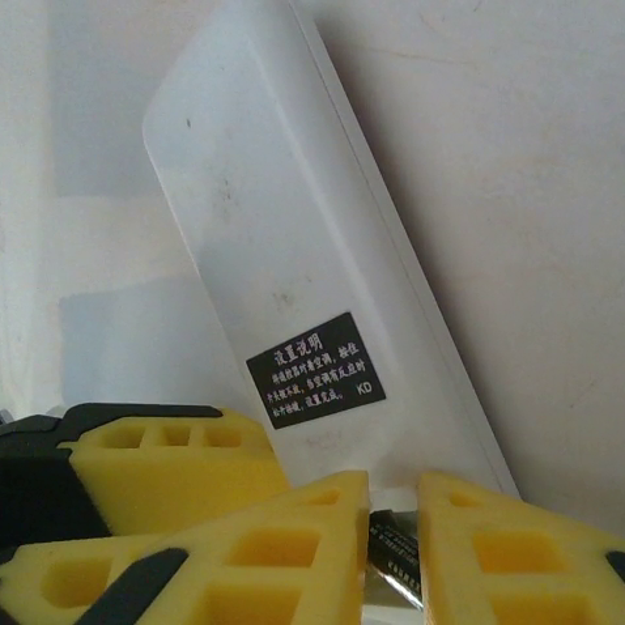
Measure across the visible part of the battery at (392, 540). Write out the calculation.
Physical size: about 1.6 cm
Opposite edges: (390, 511), (396, 592)
Size in the image = sqrt((396 - 390)^2 + (592 - 511)^2) = 81 px
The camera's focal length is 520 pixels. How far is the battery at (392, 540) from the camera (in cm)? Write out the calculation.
Distance from the camera = focal length * physical size / size in the image = 520 * 1.6 / 81 = 10.3 cm
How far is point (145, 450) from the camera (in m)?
0.12
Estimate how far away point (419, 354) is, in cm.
8.6
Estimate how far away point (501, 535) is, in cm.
7.0
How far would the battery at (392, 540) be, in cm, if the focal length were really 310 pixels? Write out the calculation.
Distance from the camera = focal length * physical size / size in the image = 310 * 1.6 / 81 = 6.1 cm
